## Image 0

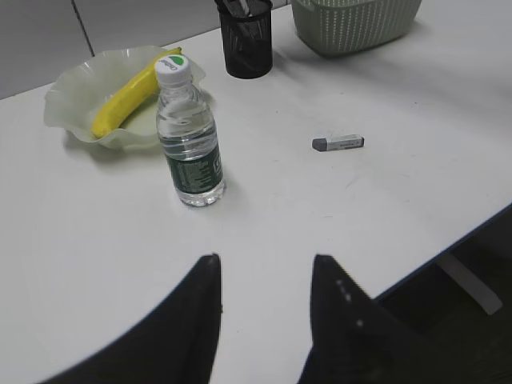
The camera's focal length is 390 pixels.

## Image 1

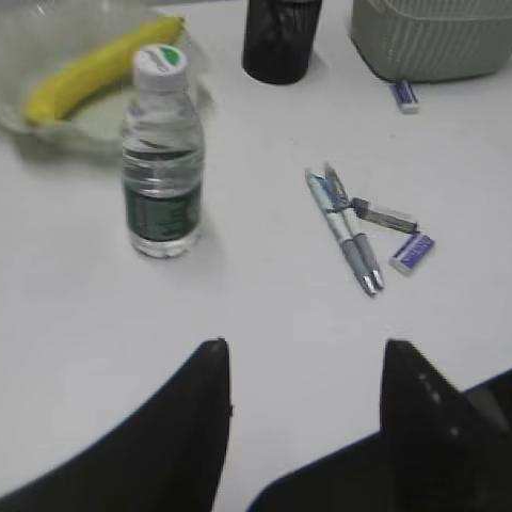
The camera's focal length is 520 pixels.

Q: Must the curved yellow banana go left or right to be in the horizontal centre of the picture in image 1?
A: Right
